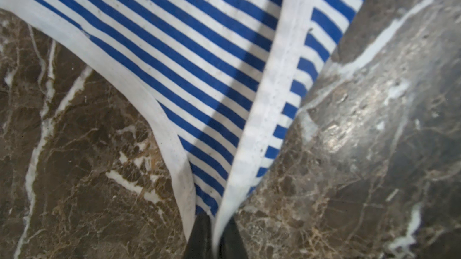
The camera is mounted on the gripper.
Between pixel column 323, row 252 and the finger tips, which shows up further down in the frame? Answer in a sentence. In the frame, pixel column 323, row 252 appears further down.
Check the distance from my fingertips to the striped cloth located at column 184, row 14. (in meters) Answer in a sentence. The distance separating the striped cloth located at column 184, row 14 from the fingertips is 0.10m.
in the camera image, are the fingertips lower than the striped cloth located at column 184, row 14 Yes.
